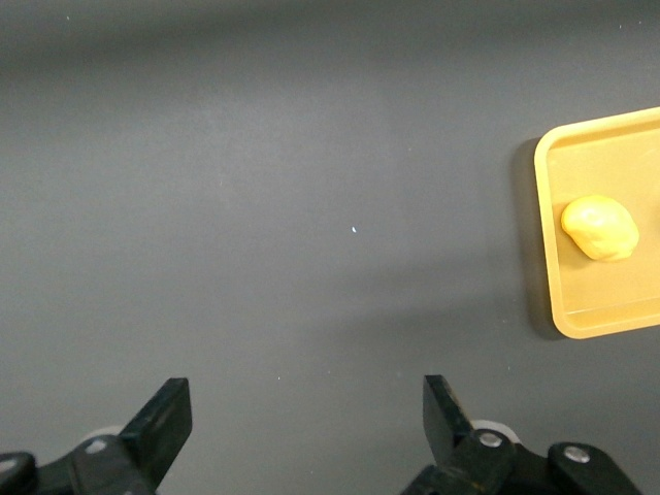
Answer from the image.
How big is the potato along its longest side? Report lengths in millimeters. 93
